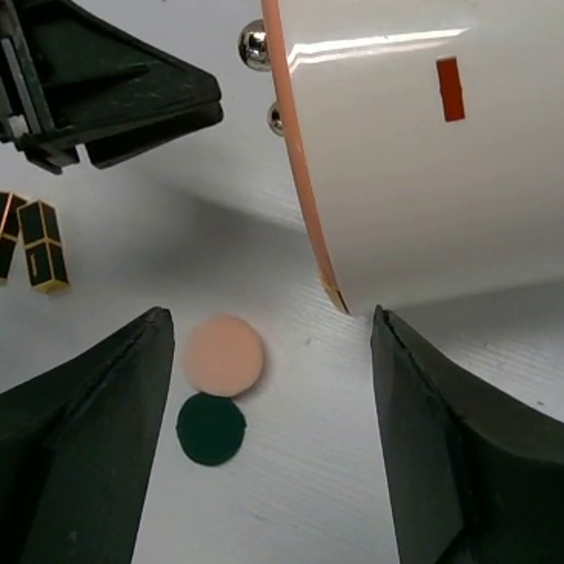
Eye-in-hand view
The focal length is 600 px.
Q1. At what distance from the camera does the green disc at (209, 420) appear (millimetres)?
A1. 443 millimetres.

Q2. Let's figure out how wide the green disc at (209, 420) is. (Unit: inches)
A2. Probably around 2.0 inches.

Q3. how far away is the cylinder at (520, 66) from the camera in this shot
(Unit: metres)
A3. 0.210 metres, roughly.

